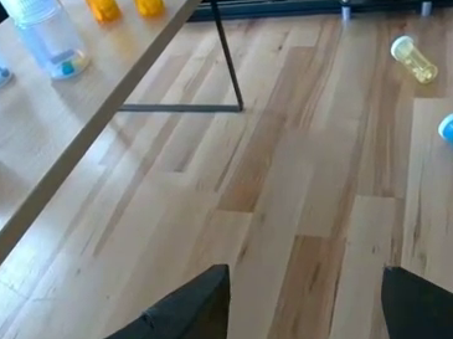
### If a strip of tape covers one side edge of the picture far enough to hide the amber-yellow bottle at pixel (x=102, y=14) but not the ribbed white cap at pixel (x=32, y=9), which edge is it on: left or right?
right

### Which side of the amber-yellow bottle at pixel (x=102, y=14), right or left in the camera view, faces away from the ribbed white cap at pixel (x=32, y=9)?
right

